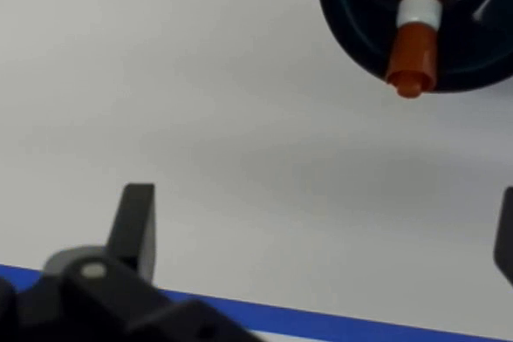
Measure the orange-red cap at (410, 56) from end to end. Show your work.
Real size: about 3.1 cm
Edge pixels: (410, 23), (410, 98)
Apparent size = 98 - 23 = 75 px
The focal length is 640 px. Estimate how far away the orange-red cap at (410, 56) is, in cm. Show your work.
Distance = focal length * real size / apparent size = 640 * 3.1 / 75 = 26.5 cm
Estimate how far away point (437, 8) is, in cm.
25.5
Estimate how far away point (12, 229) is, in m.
0.441
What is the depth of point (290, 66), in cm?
36.3
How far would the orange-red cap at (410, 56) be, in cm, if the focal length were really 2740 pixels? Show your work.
Distance = focal length * real size / apparent size = 2740 * 3.1 / 75 = 113.3 cm
